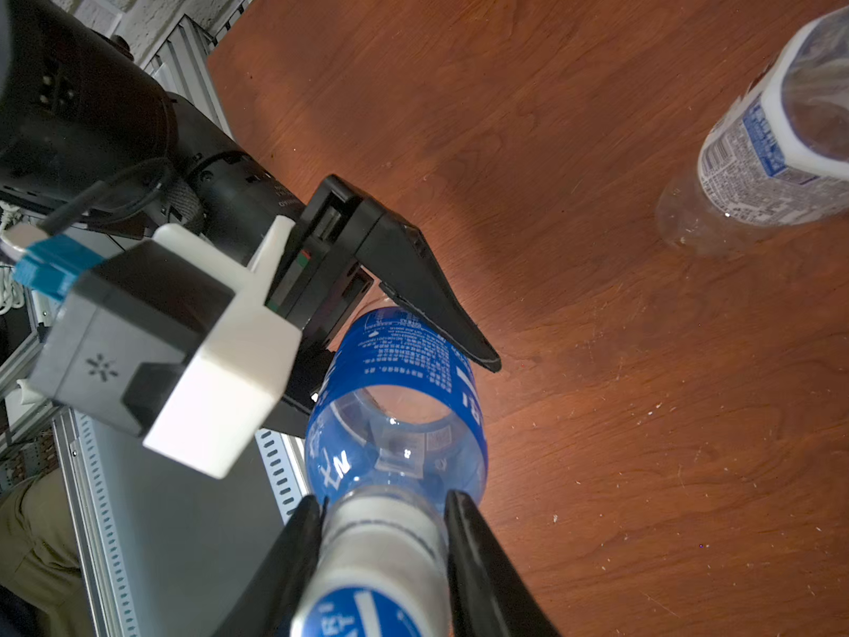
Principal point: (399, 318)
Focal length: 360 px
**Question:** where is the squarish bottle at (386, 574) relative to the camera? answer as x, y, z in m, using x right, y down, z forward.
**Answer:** (0.000, 0.045, 0.066)

